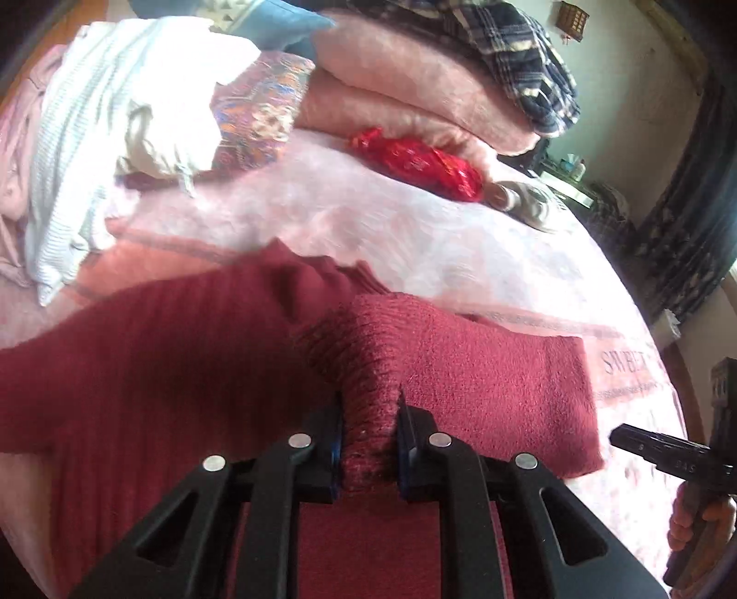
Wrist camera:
1. Quick one: depth of the dark red knit sweater at (161, 368)? Roughly is fine.
Around 0.19 m
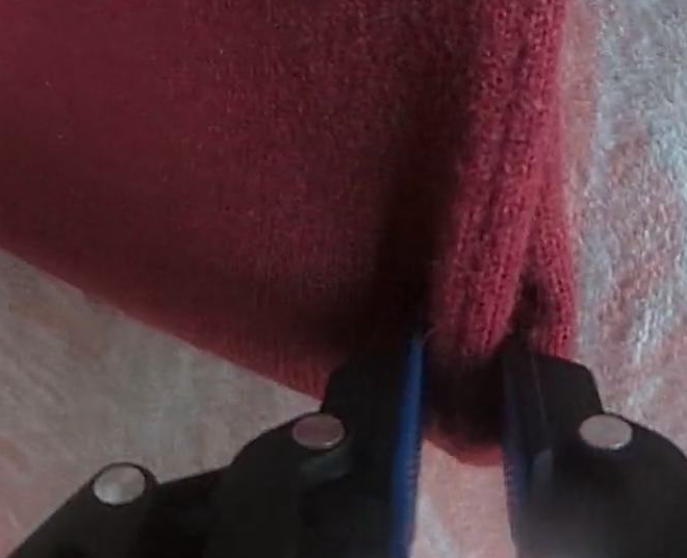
2. Quick one: depth of the point at (684, 0)? Roughly is fine.
Around 0.10 m
